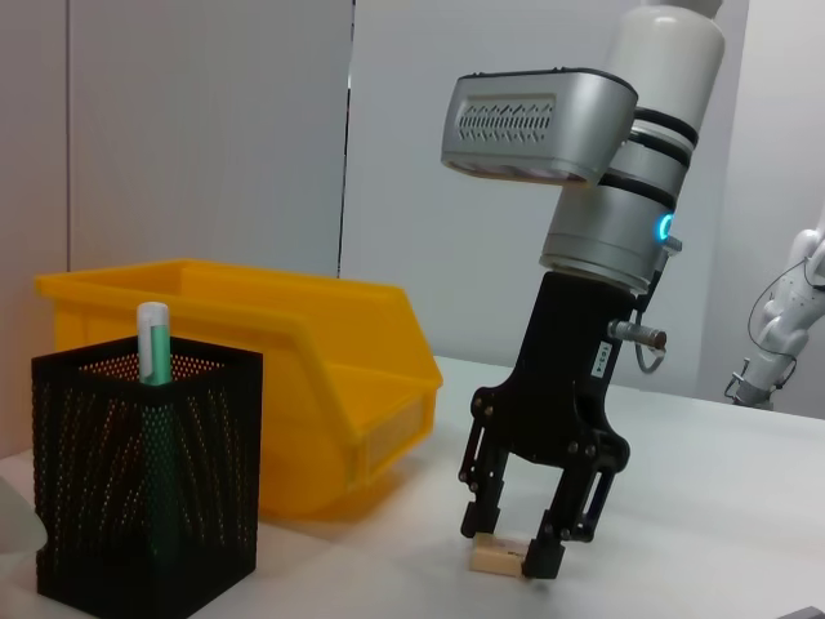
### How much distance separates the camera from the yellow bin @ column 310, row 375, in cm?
Depth: 41.7 centimetres.

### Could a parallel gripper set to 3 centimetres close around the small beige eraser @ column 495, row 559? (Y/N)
Y

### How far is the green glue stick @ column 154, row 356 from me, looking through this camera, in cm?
Approximately 38.3 centimetres.

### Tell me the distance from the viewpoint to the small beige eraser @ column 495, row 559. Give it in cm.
40.1 centimetres or so.

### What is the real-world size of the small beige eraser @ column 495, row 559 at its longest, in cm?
close to 2.7 centimetres

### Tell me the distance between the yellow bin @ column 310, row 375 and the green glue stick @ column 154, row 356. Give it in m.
Somewhere around 0.080 metres.

